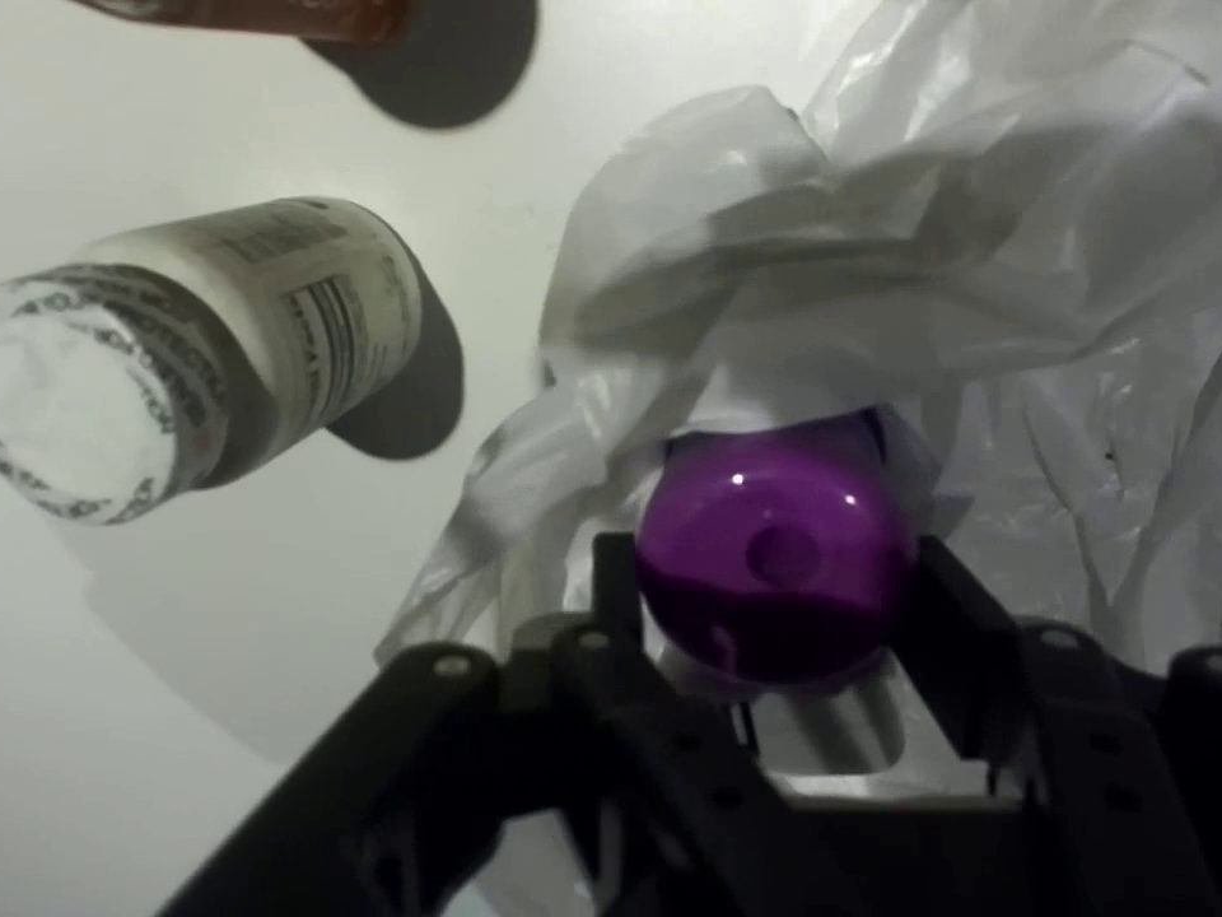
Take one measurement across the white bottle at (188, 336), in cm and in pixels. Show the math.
True span ≈ 4.4 cm
Edge pixels: (146, 227), (243, 475)
Span in pixels = √((243 - 146)² + (475 - 227)²) = 266 px
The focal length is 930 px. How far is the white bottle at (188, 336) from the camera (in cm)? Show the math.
Distance from the camera = focal length · true span / span in pixels = 930 · 4.4 / 266 = 15.4 cm
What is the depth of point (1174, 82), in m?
0.113
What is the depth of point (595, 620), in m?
0.131
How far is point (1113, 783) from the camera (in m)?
0.090
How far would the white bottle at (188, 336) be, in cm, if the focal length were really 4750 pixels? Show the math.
Distance from the camera = focal length · true span / span in pixels = 4750 · 4.4 / 266 = 78.6 cm
